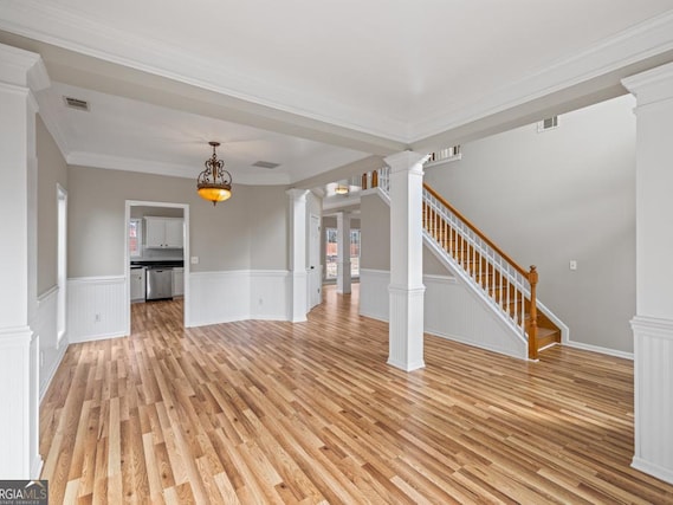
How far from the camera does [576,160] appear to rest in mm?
4769

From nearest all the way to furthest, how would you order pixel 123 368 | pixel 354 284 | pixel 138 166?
pixel 123 368 < pixel 138 166 < pixel 354 284

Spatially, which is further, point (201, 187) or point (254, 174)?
point (254, 174)

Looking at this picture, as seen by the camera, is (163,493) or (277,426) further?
(277,426)

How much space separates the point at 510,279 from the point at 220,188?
434cm

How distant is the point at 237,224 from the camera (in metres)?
6.77

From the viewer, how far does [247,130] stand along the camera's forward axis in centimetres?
422

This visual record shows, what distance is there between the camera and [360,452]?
2.38 metres

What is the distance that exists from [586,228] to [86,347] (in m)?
7.37

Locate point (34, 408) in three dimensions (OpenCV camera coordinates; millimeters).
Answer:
(-1884, 979, 2221)

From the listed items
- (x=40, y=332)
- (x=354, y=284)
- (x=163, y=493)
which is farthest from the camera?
(x=354, y=284)

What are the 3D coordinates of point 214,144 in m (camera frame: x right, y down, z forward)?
(-1.67, -1.48, 4.77)

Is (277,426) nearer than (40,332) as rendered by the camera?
Yes

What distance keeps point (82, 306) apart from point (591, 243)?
7561 millimetres

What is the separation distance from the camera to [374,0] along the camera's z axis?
6.42 feet

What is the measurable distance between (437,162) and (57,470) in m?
6.90

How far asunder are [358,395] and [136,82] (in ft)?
10.4

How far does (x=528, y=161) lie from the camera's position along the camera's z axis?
212 inches

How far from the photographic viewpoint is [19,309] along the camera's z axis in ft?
6.59

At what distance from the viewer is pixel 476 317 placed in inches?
194

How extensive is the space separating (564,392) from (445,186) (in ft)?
14.6

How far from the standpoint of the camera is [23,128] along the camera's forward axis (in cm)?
202

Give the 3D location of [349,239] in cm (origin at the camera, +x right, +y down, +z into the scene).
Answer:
(43, -41, 1073)
